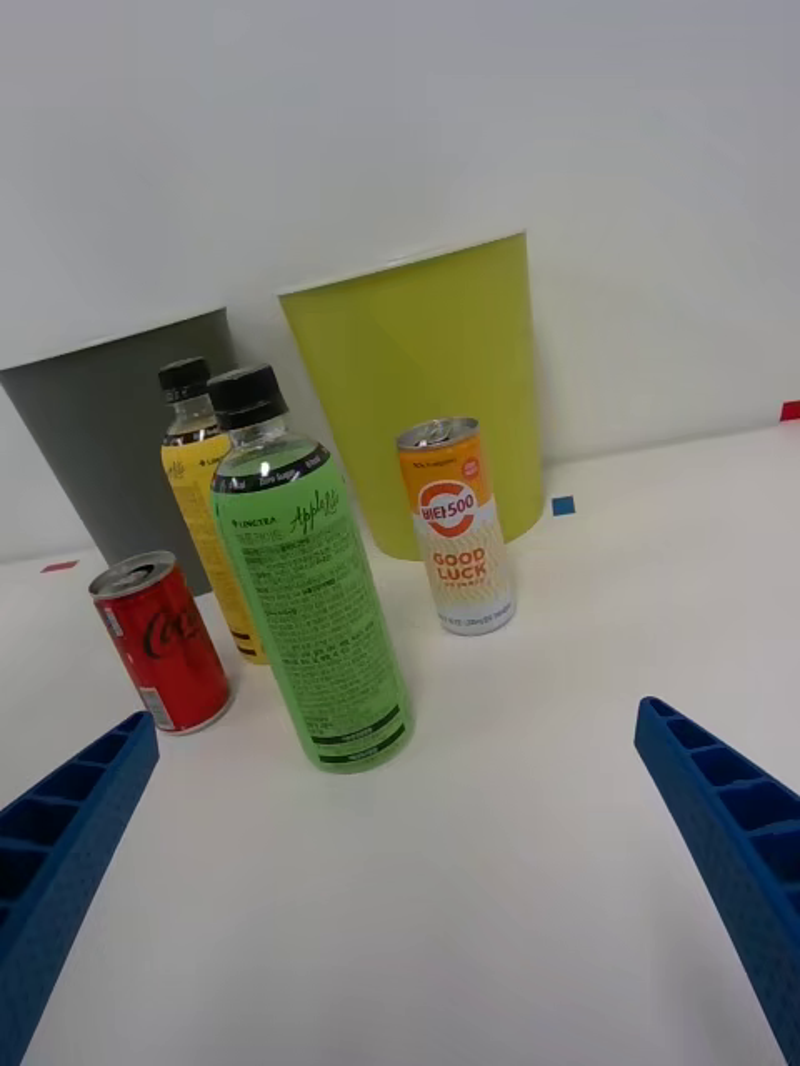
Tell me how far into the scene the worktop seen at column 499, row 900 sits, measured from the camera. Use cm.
26.0

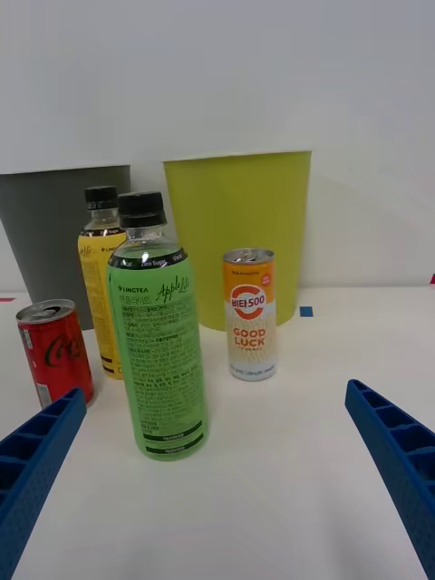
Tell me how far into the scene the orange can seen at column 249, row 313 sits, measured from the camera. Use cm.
34.8

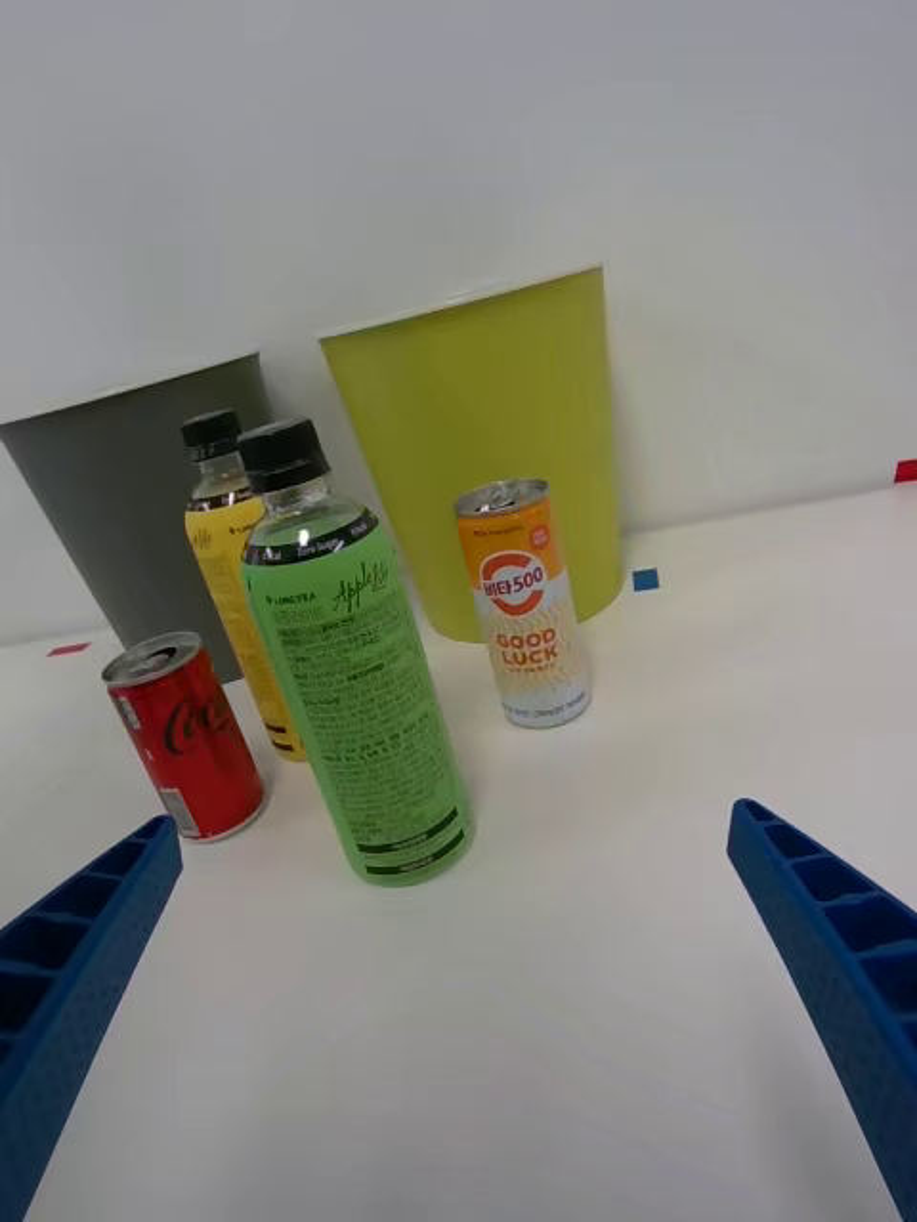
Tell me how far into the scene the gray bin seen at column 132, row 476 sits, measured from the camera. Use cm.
50.4

